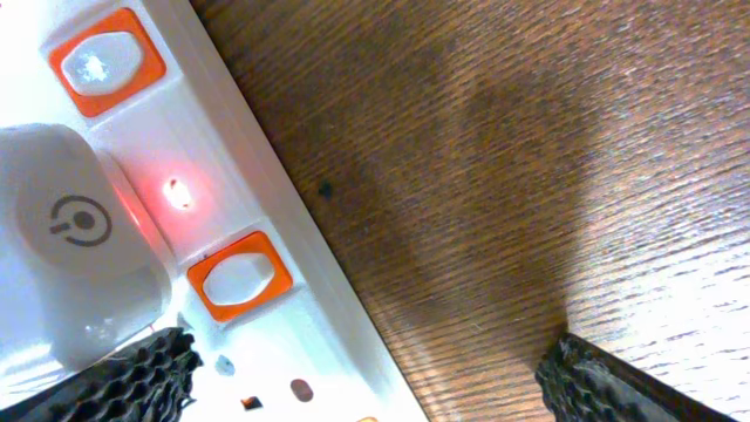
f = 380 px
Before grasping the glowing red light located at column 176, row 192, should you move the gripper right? no
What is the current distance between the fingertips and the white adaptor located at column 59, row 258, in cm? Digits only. 6.6
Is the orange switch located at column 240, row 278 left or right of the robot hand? left
